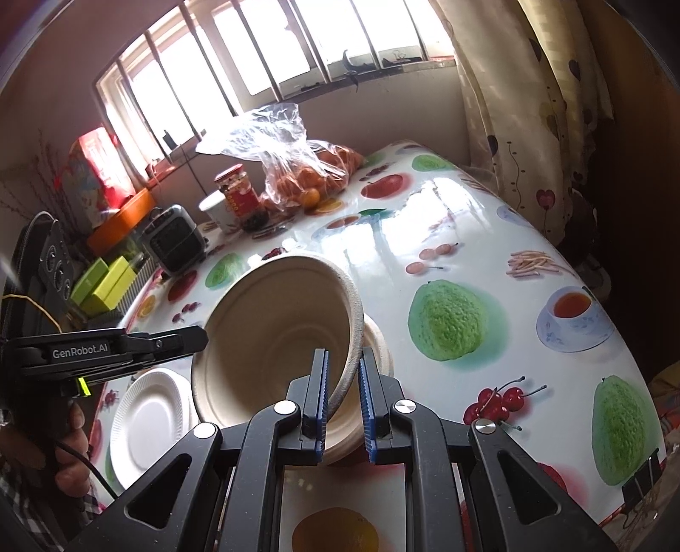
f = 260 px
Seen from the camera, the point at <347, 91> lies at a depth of 54.0 centimeters.
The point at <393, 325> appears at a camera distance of 24.1 centimeters.
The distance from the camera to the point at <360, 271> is 31.0 centimeters.
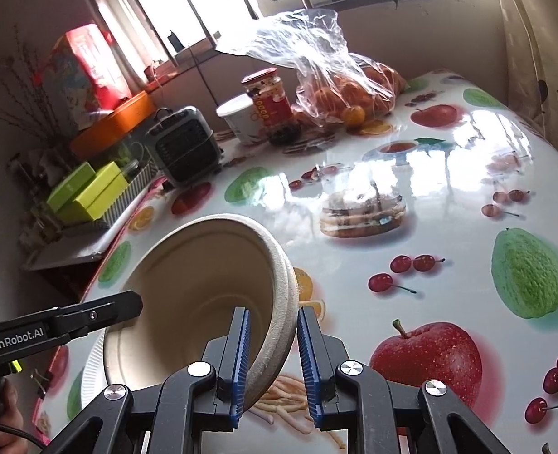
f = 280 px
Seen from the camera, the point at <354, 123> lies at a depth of 43.2 centimeters.
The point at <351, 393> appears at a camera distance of 7.0 centimeters.
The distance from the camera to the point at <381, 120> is 43.0 centimeters.
